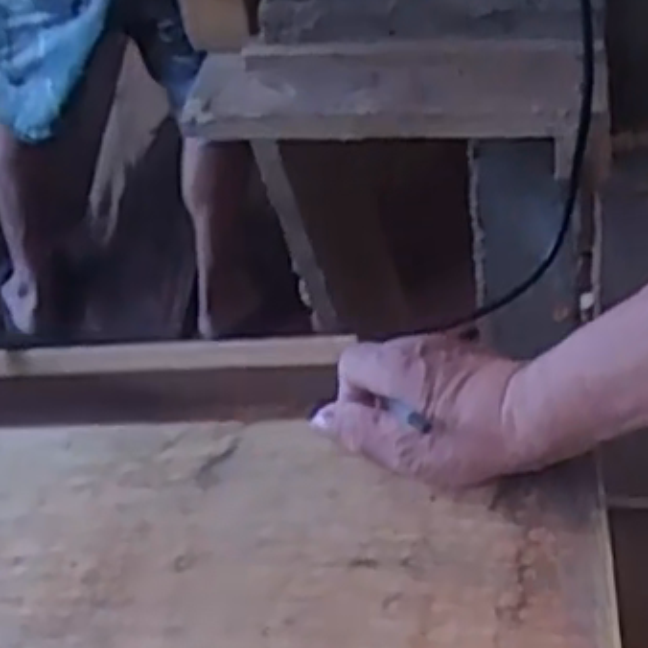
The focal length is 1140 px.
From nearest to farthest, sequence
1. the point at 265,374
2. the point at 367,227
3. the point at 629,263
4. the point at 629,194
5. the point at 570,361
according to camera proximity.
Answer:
the point at 570,361, the point at 265,374, the point at 629,194, the point at 629,263, the point at 367,227

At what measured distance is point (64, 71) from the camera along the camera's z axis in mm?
1798

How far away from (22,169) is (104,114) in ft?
0.531

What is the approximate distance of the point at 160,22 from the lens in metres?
1.545

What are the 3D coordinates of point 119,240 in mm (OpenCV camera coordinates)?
(-357, -149, 2043)

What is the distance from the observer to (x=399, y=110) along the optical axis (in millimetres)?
781

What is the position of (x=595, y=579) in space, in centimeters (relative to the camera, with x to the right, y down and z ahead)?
(13.4, 12.6, 56.3)

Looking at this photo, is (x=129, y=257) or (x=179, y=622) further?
(x=129, y=257)

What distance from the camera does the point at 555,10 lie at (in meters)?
0.789

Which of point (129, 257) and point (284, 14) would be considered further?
point (129, 257)

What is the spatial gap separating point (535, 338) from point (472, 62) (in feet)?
1.275

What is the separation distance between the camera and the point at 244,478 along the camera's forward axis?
63.7cm

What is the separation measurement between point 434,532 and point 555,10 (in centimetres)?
39.7

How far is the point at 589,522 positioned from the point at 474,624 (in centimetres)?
8.3

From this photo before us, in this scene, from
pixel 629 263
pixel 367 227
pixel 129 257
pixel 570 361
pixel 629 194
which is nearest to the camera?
pixel 570 361

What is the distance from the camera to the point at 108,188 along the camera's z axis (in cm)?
200.0

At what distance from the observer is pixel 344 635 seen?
56.4 centimetres

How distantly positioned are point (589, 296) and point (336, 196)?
77.3 centimetres

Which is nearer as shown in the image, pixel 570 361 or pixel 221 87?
pixel 570 361

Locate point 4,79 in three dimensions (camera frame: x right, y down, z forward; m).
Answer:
(-0.498, -0.384, 1.813)

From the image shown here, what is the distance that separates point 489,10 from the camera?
2.621 ft

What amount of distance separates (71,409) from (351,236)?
1.103 metres

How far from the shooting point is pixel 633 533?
148.0cm
